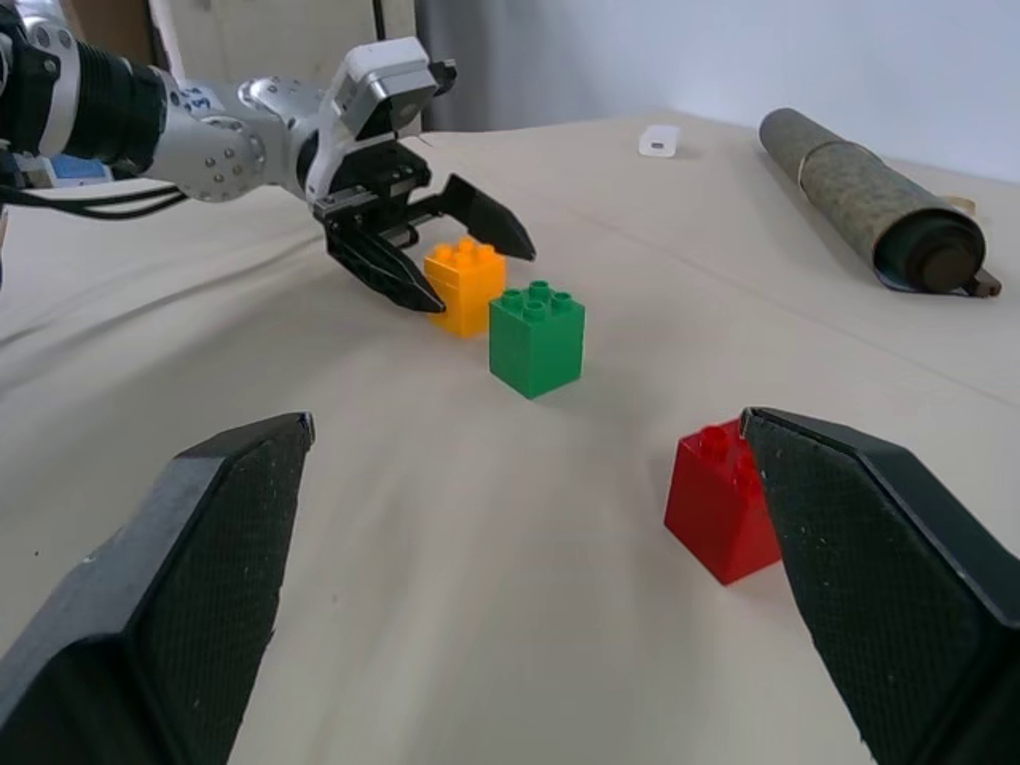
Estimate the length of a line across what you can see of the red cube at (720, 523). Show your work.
Actual size ≈ 4.8 cm
Edges: (691, 436), (739, 580)
Apparent size = √((739 − 691)² + (580 − 436)²) = 152 px
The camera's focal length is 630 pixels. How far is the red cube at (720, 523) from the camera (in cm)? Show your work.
Depth = focal length × actual size / apparent size = 630 × 4.8 / 152 = 19.9 cm
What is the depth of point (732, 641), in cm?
18.1
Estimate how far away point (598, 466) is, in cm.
24.8
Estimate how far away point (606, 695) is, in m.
0.168
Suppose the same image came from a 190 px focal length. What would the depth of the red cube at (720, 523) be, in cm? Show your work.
Depth = focal length × actual size / apparent size = 190 × 4.8 / 152 = 6.0 cm
